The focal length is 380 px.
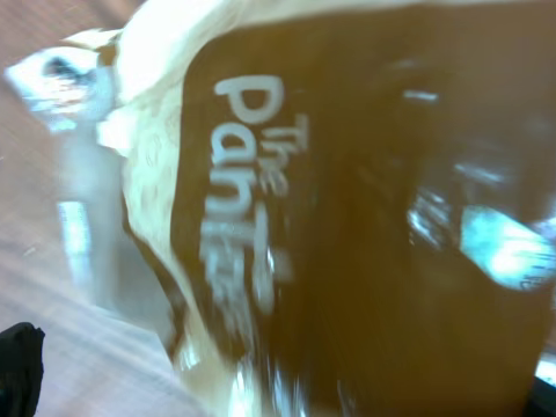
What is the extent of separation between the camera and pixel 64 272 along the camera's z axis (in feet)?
0.743

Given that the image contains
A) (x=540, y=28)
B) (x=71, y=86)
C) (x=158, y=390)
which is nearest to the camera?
(x=540, y=28)

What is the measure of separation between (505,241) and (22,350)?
0.196 metres

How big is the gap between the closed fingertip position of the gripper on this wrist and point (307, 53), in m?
0.137

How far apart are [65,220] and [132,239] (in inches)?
1.76

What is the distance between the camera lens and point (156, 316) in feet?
0.751

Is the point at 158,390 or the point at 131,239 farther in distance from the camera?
the point at 158,390

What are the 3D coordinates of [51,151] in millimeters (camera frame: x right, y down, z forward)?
(-132, -33, 205)

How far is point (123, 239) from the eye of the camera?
0.216m

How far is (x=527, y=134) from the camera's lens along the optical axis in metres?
0.181

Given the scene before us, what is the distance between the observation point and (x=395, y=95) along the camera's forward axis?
0.587 feet

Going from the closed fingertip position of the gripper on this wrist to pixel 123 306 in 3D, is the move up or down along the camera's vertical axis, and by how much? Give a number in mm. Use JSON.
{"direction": "down", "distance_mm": 28}

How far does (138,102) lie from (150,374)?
0.174m

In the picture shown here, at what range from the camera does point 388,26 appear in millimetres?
174

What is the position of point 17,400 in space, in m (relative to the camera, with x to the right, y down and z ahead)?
(-0.059, 0.044, 0.080)

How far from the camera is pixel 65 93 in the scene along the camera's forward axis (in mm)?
196

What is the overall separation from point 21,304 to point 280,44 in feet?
0.759

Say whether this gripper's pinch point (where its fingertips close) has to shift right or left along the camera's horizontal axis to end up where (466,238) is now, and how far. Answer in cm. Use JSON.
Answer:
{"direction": "right", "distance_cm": 9.8}

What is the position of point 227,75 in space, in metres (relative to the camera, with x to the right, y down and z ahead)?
(-0.025, -0.065, 0.181)

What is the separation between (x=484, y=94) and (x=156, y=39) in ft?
0.518

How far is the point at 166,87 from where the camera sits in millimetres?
187

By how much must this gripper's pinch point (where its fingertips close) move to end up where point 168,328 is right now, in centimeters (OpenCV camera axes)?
(-5.9, 4.1, 13.6)

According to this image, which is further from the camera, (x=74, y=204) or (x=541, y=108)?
(x=74, y=204)

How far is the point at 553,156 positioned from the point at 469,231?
4.9 centimetres

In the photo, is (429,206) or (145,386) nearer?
(429,206)

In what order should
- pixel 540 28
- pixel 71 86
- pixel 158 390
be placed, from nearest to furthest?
pixel 540 28
pixel 71 86
pixel 158 390

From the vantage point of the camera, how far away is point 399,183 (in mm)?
183
